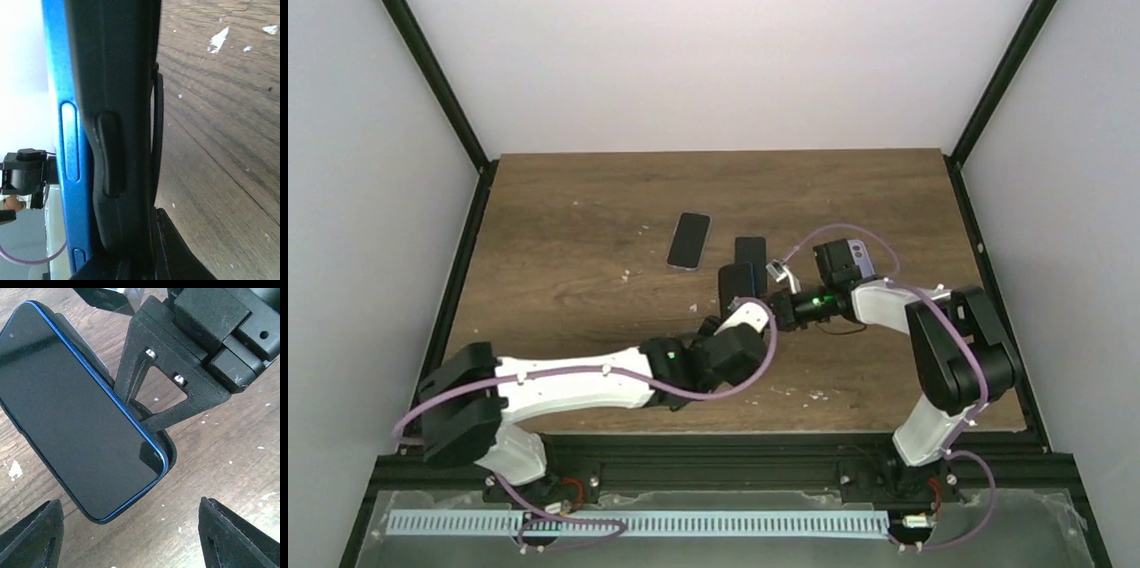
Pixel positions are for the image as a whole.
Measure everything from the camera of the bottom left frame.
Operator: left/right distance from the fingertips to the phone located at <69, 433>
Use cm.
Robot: 4.1cm to the left.
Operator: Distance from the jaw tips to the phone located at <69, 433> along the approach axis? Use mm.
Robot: About 65mm along the axis.
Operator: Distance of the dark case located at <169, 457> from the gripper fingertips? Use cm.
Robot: Distance is 5.9cm.
